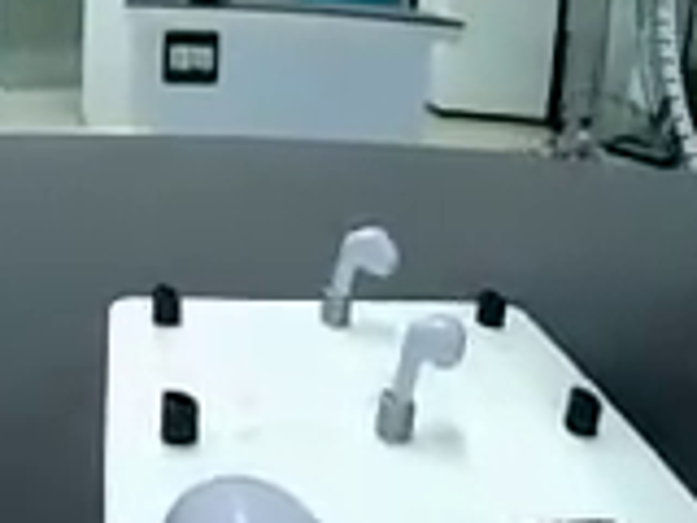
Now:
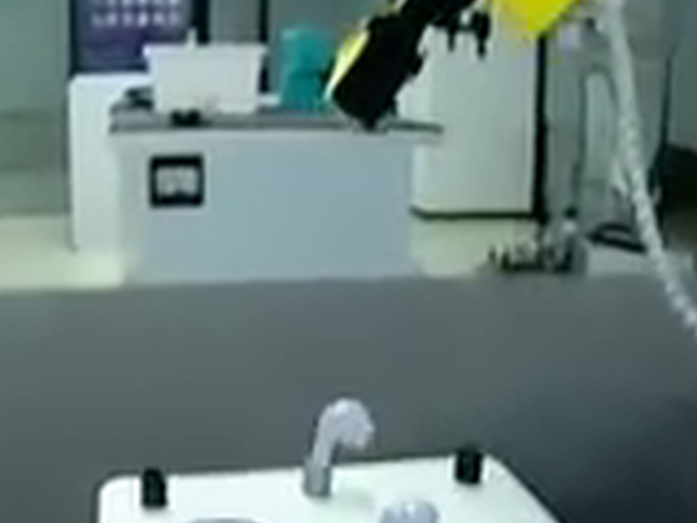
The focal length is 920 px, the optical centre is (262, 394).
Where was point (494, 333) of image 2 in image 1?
[516, 198]
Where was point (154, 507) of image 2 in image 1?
[167, 326]
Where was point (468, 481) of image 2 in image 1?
[490, 325]
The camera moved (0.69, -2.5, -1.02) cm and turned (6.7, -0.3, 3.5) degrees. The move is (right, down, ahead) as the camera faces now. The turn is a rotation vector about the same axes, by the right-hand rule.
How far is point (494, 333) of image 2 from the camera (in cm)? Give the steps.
In image 1: (516, 198)
Lens distortion: too large to triangulate
Depth ≈ 56.8 cm
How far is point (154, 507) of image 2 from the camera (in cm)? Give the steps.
In image 1: (167, 326)
Lens distortion: small
Corrected for the turn = (167, 326) rotated by (-6.7, 0.3, -3.5) degrees = (171, 439)
Parallax in y = 439 − 507 = -68 px
Pixels from centre = 439 − 394 = 45 px
Depth = (focal length × move down − pixels from centre × move ahead) ÷ parallax = (920 × (-2.5) − 45 × (-1.02)) ÷ (-68) = (-2300 − (-45.9)) ÷ (-68) = -2254.1 ÷ (-68) = 33.1 cm
